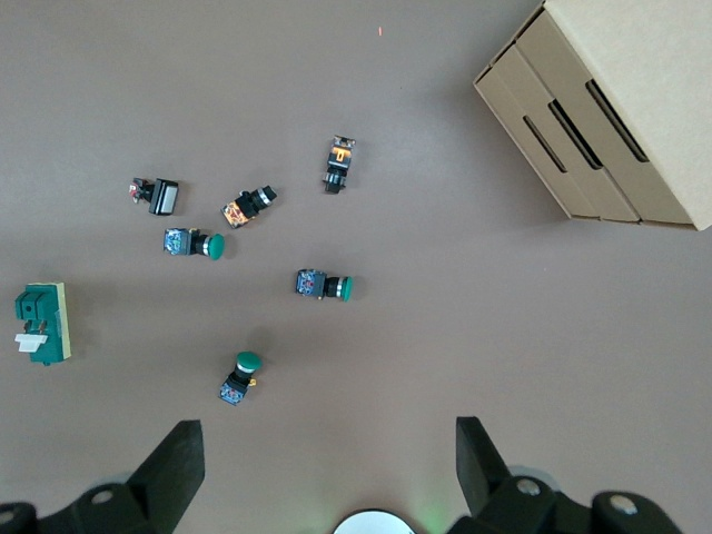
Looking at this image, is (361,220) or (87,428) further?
(87,428)

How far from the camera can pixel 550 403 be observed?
0.671 meters

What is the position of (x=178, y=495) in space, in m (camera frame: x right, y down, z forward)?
(-0.054, 0.068, 0.129)

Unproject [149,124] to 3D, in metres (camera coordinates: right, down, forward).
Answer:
(-0.302, -0.209, 0.618)

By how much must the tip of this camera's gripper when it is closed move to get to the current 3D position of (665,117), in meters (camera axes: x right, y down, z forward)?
(0.272, -0.188, 0.198)

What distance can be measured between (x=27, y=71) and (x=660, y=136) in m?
0.791

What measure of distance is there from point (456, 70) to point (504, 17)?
0.308ft

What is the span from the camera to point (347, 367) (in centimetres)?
67.0

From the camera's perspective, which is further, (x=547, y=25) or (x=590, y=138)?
(x=590, y=138)

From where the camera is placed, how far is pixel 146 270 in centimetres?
65.2

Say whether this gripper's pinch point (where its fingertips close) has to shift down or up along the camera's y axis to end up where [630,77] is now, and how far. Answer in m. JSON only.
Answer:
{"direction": "up", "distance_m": 0.221}

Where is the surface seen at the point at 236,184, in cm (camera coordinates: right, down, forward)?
(-17.9, -12.4, 62.8)

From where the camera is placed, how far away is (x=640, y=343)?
65.3 cm

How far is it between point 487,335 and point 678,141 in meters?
0.368

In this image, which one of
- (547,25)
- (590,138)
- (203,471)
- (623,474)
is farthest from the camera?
(623,474)

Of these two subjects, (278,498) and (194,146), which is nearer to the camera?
(194,146)

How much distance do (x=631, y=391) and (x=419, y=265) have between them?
388 millimetres

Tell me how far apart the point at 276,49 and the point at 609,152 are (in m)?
0.447

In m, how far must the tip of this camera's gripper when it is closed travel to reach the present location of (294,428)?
0.568

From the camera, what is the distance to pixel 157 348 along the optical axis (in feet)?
2.202

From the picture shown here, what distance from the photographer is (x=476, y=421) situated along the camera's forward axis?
0.463 feet

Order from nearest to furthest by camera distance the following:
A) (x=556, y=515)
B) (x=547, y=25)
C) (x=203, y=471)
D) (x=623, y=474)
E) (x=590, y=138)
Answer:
(x=556, y=515) < (x=203, y=471) < (x=547, y=25) < (x=590, y=138) < (x=623, y=474)

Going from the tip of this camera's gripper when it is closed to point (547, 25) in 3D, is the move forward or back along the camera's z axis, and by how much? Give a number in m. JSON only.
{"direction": "forward", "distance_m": 0.202}

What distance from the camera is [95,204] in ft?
2.092

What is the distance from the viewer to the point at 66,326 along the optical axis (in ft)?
2.173

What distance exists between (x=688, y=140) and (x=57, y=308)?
80.6 centimetres

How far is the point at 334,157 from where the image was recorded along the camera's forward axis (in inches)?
23.18
